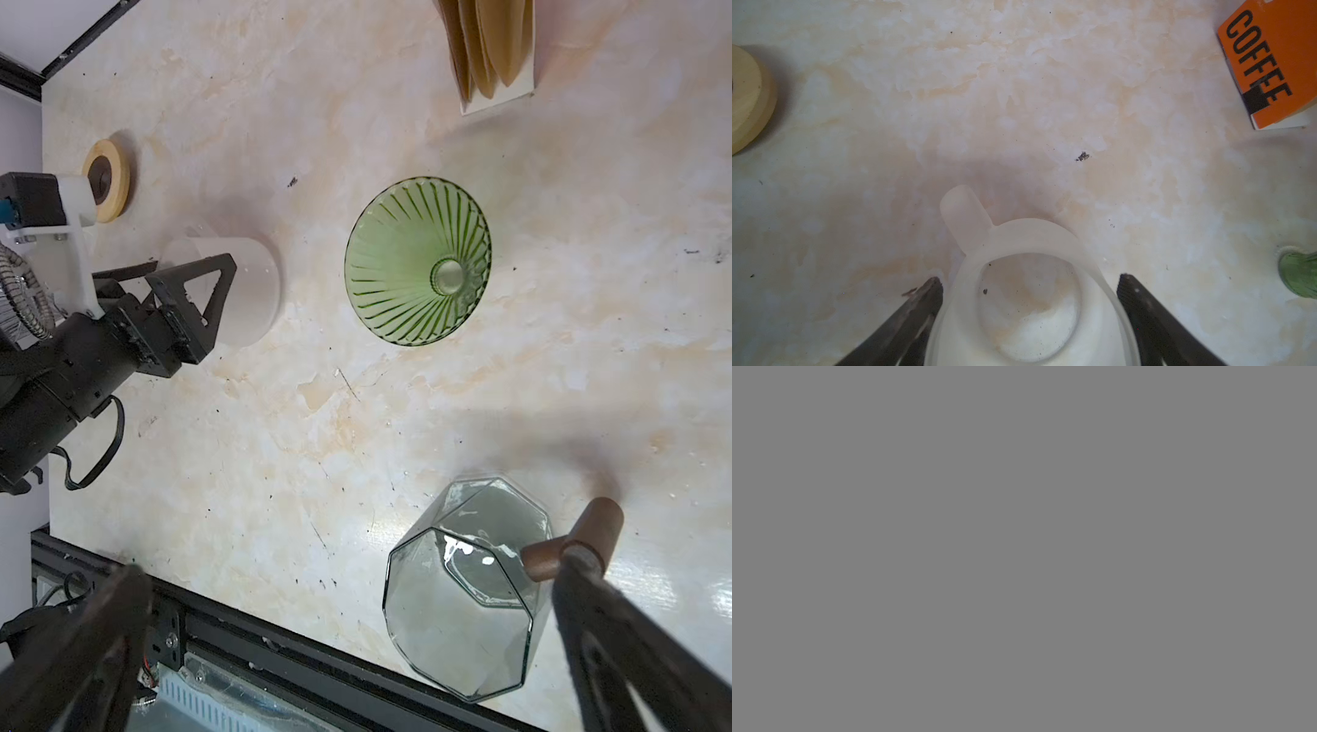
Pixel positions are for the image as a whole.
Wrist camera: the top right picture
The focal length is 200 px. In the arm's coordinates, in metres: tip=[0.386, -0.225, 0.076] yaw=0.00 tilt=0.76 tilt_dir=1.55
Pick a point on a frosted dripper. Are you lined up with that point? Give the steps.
Frosted dripper: at (1025, 241)
Spot straight below the gripper: (1024, 272)
Gap right in the picture ≈ 0.001 m
Gap up in the picture ≈ 0.022 m
Picture right, in the arm's axes = (cos(yaw), sin(yaw)) = (cos(0.00), sin(0.00)) = (1.000, 0.000)
Picture up, in the arm's axes = (-sin(yaw), cos(yaw)) = (0.000, 1.000)
Move = gap right · picture right + gap up · picture up = 0.001 · (1.000, 0.000) + 0.022 · (0.000, 1.000) = (0.001, 0.022) m
New position = tip + move = (0.386, -0.225) + (0.001, 0.022) = (0.387, -0.203) m
Distance to move = √(0.001² + 0.022²) = 0.022 m
Lined up (within 0.02 m)? 0.022 ≥ 0.02, so no
